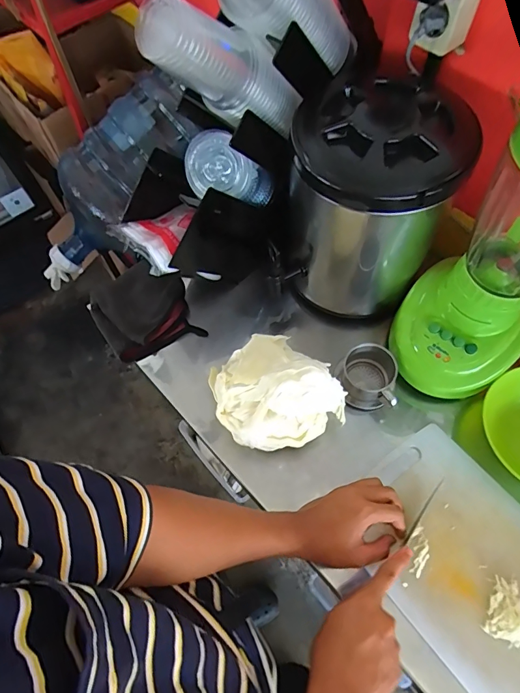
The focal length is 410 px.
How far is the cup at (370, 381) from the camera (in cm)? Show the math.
Edge pixels: (366, 343), (366, 411)
True size ≈ 10.2 cm
Size in the image = 411 − 343 = 68 px
Depth = focal length × true size / size in the image = 410 × 10.2 / 68 = 61.5 cm
